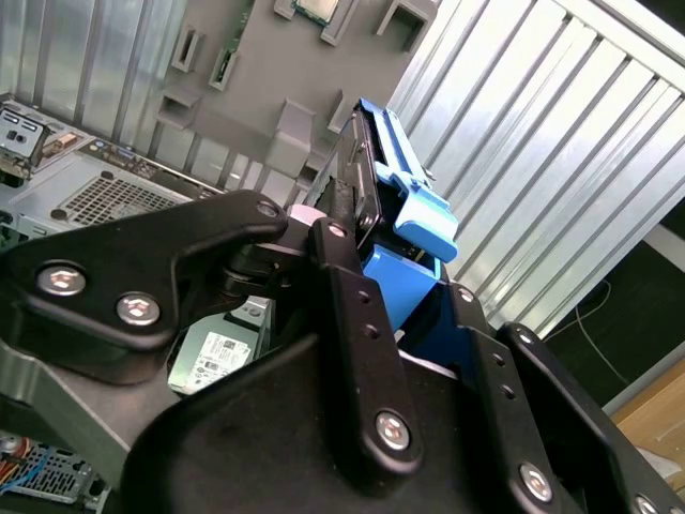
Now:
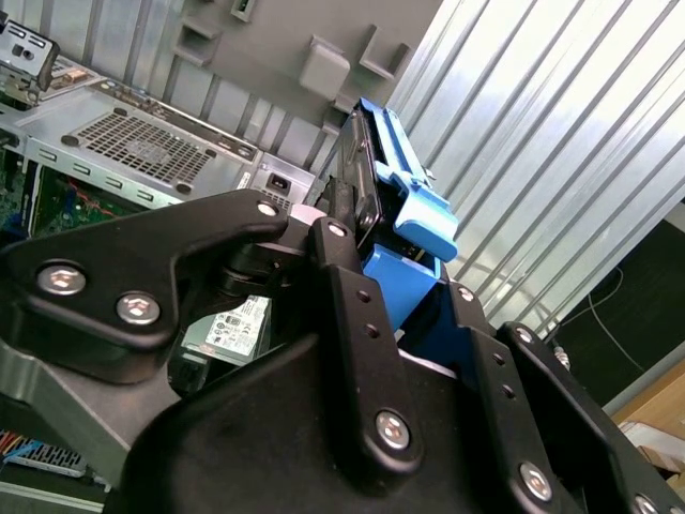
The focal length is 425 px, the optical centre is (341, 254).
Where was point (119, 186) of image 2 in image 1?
hidden
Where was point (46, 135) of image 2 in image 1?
[37, 211]
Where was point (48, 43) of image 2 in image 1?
[39, 127]
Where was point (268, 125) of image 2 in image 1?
[247, 177]
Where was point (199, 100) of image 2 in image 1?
[182, 154]
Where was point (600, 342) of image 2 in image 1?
[587, 354]
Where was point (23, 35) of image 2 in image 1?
[16, 121]
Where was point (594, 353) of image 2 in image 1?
[581, 365]
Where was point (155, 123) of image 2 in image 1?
[139, 184]
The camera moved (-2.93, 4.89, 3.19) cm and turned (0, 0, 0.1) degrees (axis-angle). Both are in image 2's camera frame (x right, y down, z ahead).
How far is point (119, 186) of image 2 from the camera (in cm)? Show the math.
In image 1: hidden, so can't triangulate
Depth ~ 29.5 cm
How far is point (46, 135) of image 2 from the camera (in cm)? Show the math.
In image 1: (37, 211)
Lens distortion: small
Corrected for the turn = (37, 211) rotated by (0, 0, -0.1) degrees = (37, 212)
Disparity in y = 212 - 135 = 77 px
Pixels from centre = 212 - 254 = -42 px
Depth = (focal length * move down - pixels from centre * move ahead) / disparity = (425 * 4.89 - (-42) * 3.19) / 77 = (2078.25 - (-133.98)) / 77 = 2212.23 / 77 = 28.7 cm
